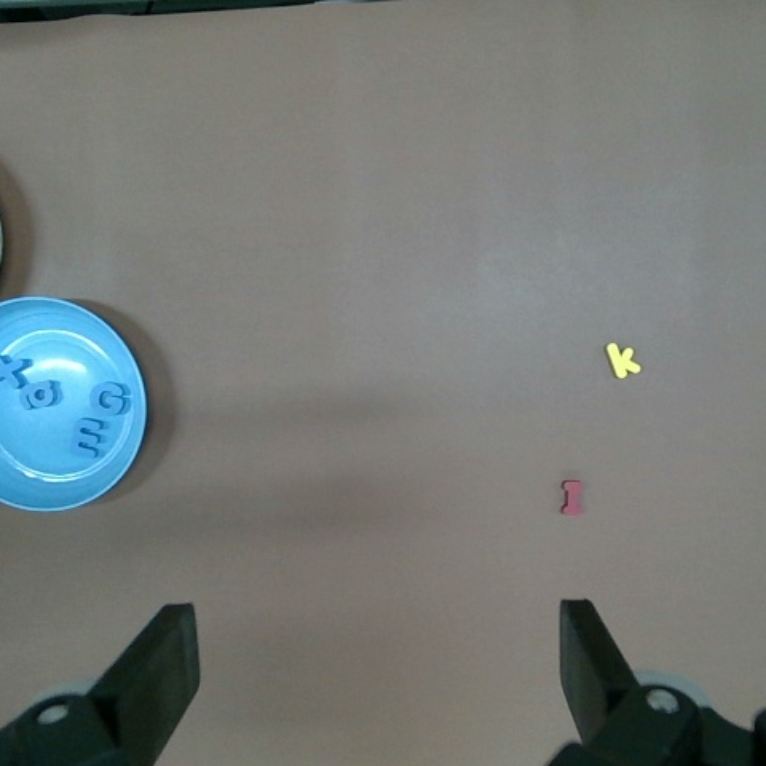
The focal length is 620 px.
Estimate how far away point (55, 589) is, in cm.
60.1
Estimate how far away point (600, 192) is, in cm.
55.8
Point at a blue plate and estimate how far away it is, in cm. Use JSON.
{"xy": [39, 386], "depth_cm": 57.9}
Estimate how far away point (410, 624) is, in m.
0.592
